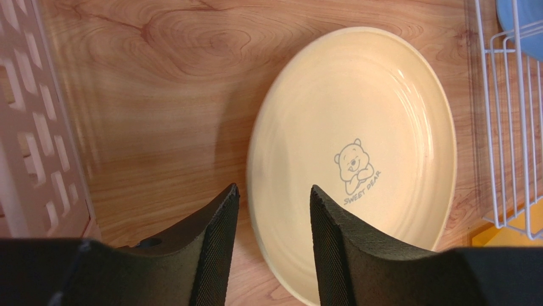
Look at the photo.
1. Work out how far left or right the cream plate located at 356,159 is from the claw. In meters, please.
Right: 0.065 meters
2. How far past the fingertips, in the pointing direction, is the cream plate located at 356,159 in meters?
0.057 meters
